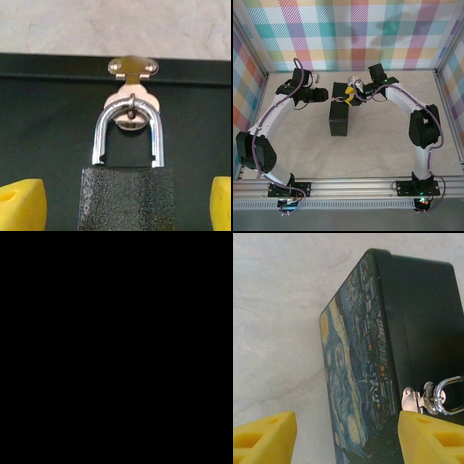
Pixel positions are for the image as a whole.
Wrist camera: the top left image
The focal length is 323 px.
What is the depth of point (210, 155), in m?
0.12
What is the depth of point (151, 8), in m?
0.45
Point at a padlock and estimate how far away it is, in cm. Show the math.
Location: (128, 209)
Endpoints: (81, 179), (172, 179)
Span in the image = 172 - 81 = 91 px
Actual span ≈ 3.0 cm
Depth = focal length · actual span / span in the image = 323 · 3.0 / 91 = 10.6 cm
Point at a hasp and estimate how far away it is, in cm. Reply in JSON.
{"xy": [132, 67], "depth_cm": 14.5}
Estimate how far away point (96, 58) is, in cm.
15.2
